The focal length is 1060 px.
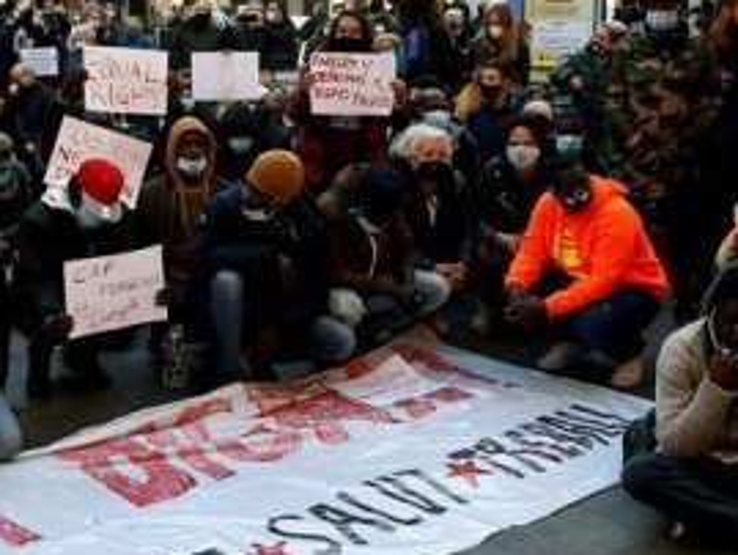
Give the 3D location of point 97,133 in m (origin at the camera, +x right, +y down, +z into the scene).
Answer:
(-1.58, -0.84, 6.00)

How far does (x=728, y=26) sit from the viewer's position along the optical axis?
22.2ft

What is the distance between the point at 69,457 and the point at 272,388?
1.27m

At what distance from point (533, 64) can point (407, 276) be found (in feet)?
25.8

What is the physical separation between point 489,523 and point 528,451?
736mm

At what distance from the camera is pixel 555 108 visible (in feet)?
23.9

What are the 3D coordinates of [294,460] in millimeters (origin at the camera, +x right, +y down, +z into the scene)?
(-341, 818, 4805)

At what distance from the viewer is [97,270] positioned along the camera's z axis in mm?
5133

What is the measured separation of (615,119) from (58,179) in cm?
339

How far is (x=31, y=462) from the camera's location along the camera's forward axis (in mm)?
4562

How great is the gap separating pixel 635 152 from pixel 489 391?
189 cm

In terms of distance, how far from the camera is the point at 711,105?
663 centimetres

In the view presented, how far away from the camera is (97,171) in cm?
558

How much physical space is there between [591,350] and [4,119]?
19.8 ft

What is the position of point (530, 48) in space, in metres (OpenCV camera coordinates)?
(1.93, -2.84, 13.64)

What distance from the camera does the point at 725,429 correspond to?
4.37m

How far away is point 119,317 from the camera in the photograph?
531 centimetres

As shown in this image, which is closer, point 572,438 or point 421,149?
point 572,438

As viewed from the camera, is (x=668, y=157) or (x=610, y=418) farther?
(x=668, y=157)

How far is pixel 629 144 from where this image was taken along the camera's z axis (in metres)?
6.73

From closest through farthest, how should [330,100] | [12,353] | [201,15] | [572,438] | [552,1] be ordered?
[572,438] < [12,353] < [330,100] < [201,15] < [552,1]

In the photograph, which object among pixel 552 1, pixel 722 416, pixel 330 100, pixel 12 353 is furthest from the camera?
pixel 552 1

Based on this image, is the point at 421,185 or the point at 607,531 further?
the point at 421,185
